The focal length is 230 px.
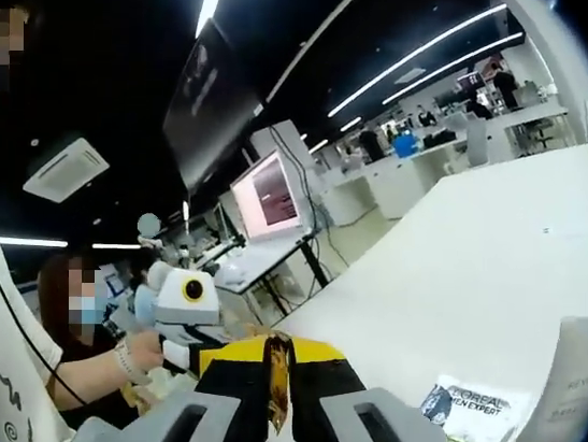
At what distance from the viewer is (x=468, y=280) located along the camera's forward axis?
286mm

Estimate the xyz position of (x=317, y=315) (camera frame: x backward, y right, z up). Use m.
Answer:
(-0.448, 0.052, -0.198)

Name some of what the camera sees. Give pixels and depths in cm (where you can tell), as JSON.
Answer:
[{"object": "gold packet", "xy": [278, 391]}, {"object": "white table", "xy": [499, 257]}, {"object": "white tube", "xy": [579, 386]}, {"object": "monitor", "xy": [271, 198], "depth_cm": 68.3}]

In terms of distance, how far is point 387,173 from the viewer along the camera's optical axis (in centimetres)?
253.8

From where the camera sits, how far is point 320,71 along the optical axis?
357.1cm

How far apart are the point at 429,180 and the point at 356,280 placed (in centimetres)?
234.8

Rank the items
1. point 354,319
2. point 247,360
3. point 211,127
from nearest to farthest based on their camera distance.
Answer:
point 247,360 → point 354,319 → point 211,127

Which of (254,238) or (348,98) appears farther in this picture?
(348,98)

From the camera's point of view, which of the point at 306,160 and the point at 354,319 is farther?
the point at 306,160

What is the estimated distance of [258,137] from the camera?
467.0cm

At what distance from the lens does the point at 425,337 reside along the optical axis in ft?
0.80

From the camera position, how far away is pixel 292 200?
0.61 m

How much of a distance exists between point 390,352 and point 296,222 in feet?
1.39

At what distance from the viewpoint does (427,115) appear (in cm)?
418.5

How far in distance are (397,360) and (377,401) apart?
0.828ft

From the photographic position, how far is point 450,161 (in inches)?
89.88

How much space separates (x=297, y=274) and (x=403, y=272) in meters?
1.72

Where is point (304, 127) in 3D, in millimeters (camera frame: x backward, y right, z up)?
(-4936, 266, 2155)
